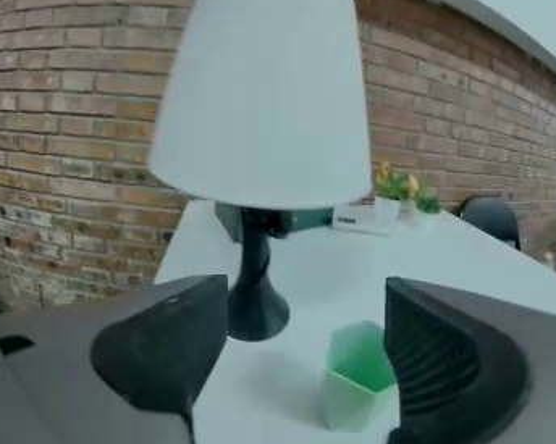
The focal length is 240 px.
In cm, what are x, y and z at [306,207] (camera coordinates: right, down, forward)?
(1.8, -0.9, 15.7)

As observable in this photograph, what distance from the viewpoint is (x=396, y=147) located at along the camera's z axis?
69.3 cm

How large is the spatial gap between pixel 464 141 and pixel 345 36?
34.28 inches

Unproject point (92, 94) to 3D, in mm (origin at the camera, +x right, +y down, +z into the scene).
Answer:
(-512, -307, 525)

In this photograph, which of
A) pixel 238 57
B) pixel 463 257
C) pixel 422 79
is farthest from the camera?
pixel 422 79

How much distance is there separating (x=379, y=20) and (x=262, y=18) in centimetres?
65.5

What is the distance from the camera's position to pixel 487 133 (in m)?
0.72

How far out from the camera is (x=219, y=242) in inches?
19.01

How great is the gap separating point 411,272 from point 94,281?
37.29 inches

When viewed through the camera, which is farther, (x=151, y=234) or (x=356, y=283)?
(x=151, y=234)

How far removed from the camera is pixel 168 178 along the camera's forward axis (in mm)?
166

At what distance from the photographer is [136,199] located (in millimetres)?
668

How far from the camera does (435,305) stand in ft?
0.22

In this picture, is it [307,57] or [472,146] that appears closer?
[307,57]

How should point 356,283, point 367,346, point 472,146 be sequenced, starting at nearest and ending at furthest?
point 367,346
point 356,283
point 472,146

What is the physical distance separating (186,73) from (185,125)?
4.1 cm

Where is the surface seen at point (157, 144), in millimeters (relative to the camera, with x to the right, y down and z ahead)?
(-95, -56, 177)

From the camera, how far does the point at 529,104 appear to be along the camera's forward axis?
0.68m

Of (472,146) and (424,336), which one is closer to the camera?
(424,336)

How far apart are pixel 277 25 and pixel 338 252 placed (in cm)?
43.1

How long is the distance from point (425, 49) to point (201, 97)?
0.80 m

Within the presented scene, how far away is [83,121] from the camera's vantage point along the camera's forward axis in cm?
55.4

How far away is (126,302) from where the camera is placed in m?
0.07
